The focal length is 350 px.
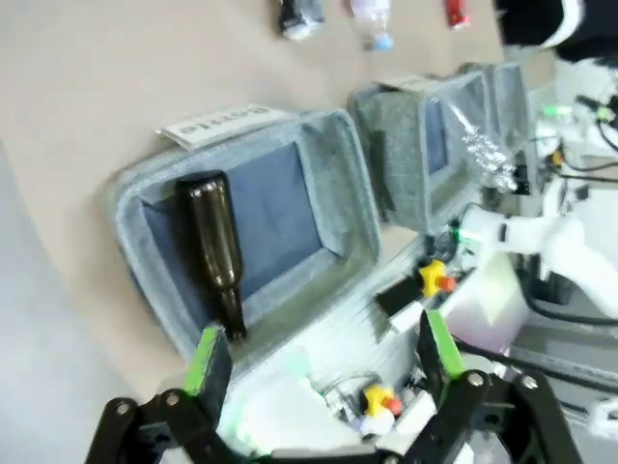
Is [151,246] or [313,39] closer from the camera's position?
[151,246]

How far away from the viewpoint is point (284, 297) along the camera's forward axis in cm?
44.8

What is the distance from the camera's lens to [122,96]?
29.3 cm

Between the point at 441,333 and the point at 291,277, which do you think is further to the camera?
the point at 291,277

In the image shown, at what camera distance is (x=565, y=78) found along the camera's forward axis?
6.864ft

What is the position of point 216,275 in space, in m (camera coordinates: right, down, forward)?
(-0.095, 0.040, 0.348)

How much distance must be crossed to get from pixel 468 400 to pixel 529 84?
198.2cm

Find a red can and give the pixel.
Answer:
(458, 11)

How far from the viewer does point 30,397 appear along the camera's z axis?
0.26 meters

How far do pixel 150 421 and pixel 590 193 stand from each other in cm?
330.3

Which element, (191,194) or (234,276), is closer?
(191,194)

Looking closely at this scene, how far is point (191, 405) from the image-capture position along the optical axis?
0.296 feet

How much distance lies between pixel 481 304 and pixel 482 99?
2.457 feet

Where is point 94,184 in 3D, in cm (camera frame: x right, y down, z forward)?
(-20.8, -5.1, 29.1)

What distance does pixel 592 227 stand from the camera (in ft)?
7.77

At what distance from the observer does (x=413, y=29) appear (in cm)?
56.6

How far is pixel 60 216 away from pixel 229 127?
0.18m

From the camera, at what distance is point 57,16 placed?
0.23 meters
